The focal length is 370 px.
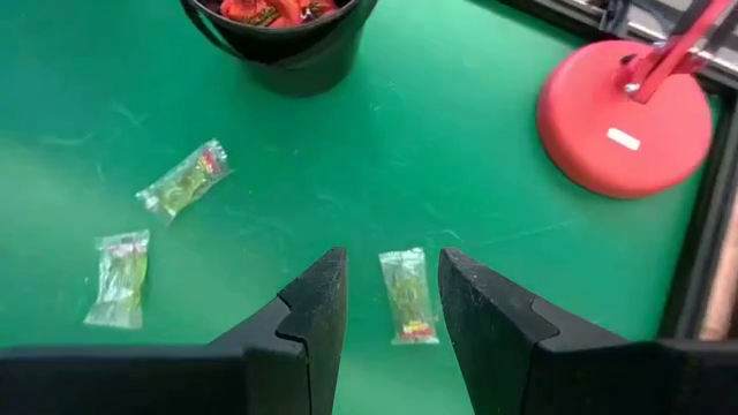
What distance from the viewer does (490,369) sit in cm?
7.4

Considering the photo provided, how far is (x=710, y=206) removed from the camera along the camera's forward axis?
0.322 meters

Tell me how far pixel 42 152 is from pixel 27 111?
44 mm

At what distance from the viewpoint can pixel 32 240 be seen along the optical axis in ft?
1.009

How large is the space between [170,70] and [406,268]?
0.282 m

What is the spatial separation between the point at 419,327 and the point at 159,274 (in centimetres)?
21.5

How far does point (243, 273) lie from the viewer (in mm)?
308

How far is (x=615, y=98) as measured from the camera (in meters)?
0.326

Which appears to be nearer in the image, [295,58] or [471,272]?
[471,272]

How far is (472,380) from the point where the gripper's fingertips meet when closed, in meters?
0.035

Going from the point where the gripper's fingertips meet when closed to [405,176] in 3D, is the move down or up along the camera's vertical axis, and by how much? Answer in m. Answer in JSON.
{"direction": "up", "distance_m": 0.043}

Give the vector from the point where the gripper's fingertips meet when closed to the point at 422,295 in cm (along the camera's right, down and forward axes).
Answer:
(3.4, 5.6, 19.7)

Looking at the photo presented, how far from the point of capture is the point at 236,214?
0.319m

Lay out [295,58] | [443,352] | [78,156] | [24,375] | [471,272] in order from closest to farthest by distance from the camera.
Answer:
[24,375]
[471,272]
[295,58]
[443,352]
[78,156]

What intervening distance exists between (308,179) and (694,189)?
351 mm

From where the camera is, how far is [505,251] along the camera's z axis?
0.320 m

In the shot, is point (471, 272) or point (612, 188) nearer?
point (471, 272)

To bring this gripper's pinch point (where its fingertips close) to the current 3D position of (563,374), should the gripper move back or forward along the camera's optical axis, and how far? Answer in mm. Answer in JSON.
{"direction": "back", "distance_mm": 58}

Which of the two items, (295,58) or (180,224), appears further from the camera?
(180,224)

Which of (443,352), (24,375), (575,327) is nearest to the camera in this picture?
(24,375)

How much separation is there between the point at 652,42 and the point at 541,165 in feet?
0.542

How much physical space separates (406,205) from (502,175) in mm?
91

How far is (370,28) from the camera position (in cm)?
36.5

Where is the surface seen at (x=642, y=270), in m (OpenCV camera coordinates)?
(0.238, 0.057, 0.321)

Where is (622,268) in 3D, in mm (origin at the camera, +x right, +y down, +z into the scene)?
(220, 55, 321)

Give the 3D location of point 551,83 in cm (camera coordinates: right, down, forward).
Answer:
(16.8, -11.0, 33.9)

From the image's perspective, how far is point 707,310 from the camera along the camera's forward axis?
0.994 ft
